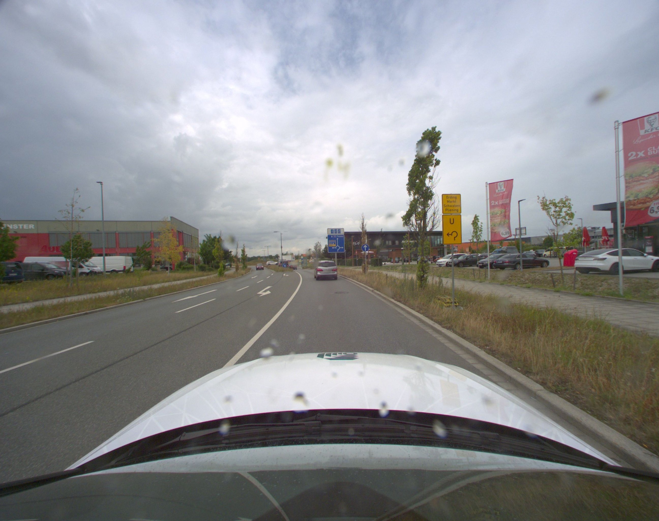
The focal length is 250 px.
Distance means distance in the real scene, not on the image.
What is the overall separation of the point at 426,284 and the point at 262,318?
249 inches

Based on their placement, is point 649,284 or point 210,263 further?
point 210,263

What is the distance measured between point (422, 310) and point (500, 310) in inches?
78.9

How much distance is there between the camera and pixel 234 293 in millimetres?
12870

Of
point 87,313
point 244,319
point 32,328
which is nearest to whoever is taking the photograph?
point 244,319

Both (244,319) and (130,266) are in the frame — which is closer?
(244,319)

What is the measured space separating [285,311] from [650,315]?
8600 millimetres

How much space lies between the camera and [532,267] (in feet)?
77.6

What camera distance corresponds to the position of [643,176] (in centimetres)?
907

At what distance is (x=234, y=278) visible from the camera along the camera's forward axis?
27.8 metres

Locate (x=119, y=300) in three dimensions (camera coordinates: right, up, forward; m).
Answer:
(-10.32, -1.96, 11.88)

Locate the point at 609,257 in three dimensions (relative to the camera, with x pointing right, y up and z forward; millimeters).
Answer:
(16830, 78, 15099)

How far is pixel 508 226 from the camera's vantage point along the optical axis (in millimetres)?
16732

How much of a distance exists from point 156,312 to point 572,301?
13.1m

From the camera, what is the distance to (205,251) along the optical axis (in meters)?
49.5

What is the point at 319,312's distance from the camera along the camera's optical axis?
7.38 metres

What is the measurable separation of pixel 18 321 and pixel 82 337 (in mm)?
3939

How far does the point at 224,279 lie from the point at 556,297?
25120 millimetres

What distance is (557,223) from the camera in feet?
43.6

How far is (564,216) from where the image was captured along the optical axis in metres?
12.7

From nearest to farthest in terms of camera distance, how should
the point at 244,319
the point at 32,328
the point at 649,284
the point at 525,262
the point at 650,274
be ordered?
the point at 244,319
the point at 32,328
the point at 649,284
the point at 650,274
the point at 525,262

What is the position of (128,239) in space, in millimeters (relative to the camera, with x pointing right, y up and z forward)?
(-46457, 4336, 55548)

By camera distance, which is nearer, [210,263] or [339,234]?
[339,234]
